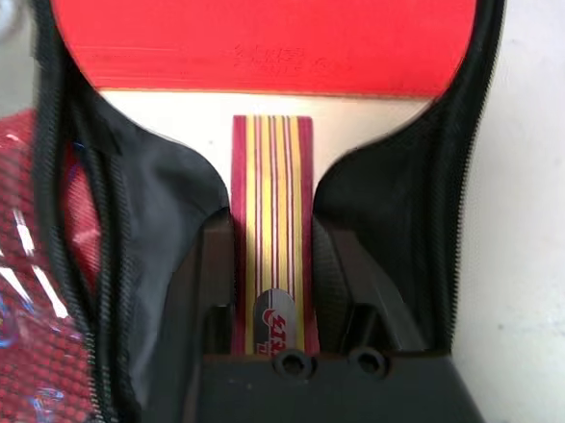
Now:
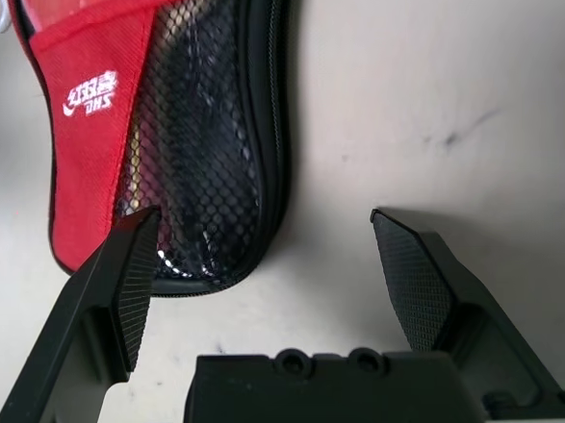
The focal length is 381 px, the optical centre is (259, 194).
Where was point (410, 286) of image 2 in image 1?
on the gripper
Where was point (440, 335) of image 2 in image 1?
on the gripper
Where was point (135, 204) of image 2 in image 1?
hidden
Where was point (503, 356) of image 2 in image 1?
on the gripper
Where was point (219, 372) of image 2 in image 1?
on the gripper
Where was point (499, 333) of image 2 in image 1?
on the gripper
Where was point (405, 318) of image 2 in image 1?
on the gripper
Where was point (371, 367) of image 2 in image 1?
on the gripper
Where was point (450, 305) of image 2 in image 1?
on the gripper
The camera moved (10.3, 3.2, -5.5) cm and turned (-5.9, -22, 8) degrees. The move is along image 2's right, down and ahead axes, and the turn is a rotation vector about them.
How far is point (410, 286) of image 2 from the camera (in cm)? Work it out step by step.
Same point in image 1: it moves with the camera, so can't triangulate
Estimated depth ~ 10.2 cm
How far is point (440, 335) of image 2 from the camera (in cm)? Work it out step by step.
Same point in image 1: it moves with the camera, so can't triangulate
Estimated depth ~ 8.7 cm
